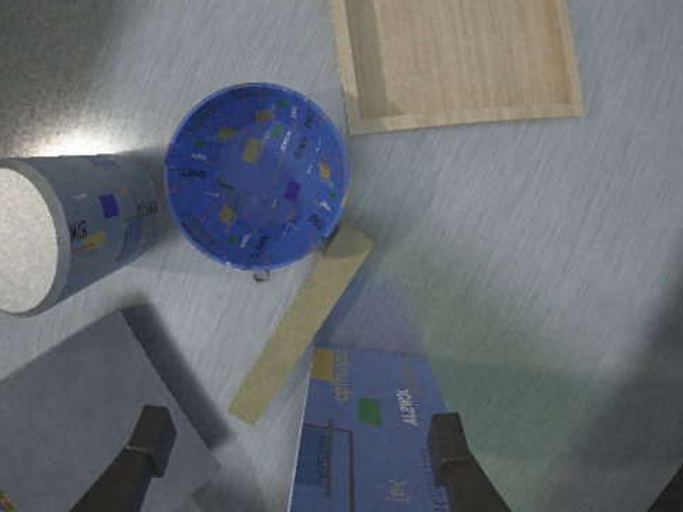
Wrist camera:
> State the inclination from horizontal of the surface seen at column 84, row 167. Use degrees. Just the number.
90
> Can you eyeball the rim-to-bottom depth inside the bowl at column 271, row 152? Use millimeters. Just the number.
43
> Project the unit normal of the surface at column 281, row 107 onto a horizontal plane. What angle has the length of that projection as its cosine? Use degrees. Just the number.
24
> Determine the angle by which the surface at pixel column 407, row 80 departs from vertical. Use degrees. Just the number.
90
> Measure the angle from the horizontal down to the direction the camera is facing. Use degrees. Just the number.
78
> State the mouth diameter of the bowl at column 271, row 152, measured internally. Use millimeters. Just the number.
90
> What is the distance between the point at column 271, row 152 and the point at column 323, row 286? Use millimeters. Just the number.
84
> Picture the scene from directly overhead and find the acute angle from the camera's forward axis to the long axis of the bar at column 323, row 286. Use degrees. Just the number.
30
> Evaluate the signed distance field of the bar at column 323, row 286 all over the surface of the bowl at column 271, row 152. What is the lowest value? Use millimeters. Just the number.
14
